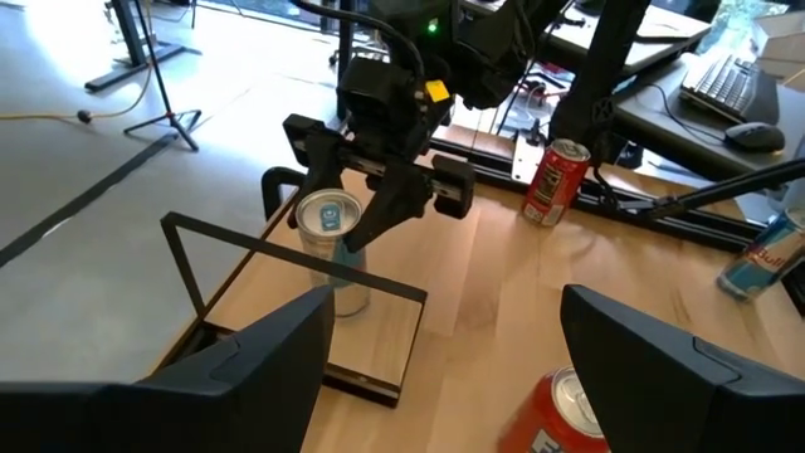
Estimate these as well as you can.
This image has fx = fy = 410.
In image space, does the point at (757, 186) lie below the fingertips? No.
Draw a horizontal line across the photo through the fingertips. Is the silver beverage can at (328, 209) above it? Yes.
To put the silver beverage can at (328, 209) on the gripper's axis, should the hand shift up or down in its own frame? Move down.
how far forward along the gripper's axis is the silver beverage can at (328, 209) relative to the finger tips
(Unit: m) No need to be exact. Approximately 0.21 metres.
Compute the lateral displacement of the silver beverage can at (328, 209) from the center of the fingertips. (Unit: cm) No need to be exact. 7 centimetres left, approximately.
